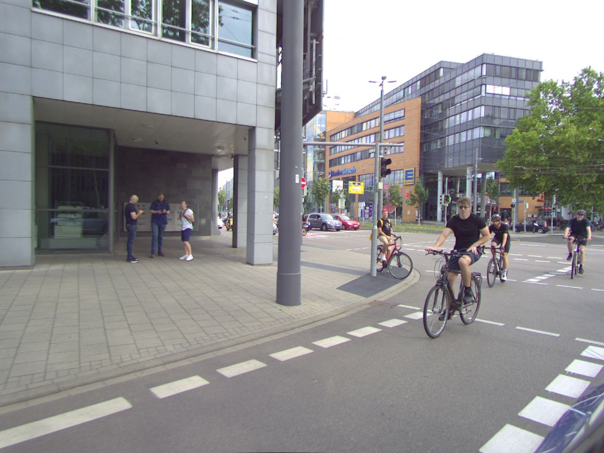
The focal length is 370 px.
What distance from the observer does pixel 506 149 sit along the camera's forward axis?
182ft

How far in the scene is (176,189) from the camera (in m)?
18.6

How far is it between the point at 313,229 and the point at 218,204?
10.8 meters

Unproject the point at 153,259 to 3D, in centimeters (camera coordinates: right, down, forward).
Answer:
(-411, 88, 1017)

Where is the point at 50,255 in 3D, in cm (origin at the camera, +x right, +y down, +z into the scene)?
(-678, 76, 971)

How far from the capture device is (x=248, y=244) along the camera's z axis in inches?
441

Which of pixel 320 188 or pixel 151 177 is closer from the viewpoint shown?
pixel 151 177

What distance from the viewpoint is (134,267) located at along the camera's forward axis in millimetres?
8784

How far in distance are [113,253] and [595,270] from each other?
47.8 ft

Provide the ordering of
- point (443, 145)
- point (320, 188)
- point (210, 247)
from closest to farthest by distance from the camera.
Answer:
1. point (210, 247)
2. point (320, 188)
3. point (443, 145)

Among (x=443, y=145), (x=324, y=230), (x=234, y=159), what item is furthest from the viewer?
(x=443, y=145)

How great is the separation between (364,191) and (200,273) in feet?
211

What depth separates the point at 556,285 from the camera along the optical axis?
922 cm

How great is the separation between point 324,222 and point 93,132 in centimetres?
2501

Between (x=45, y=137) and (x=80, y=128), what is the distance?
1.93m

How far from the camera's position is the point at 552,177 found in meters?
50.6

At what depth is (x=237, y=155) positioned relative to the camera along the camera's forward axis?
15916mm

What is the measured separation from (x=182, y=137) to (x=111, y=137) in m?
2.37

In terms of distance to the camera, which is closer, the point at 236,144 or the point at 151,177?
the point at 236,144

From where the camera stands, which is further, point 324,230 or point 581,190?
point 581,190

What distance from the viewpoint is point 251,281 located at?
26.7ft

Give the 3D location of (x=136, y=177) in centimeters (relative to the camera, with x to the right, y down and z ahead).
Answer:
(-798, -226, 1761)

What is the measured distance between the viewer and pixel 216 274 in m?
8.75
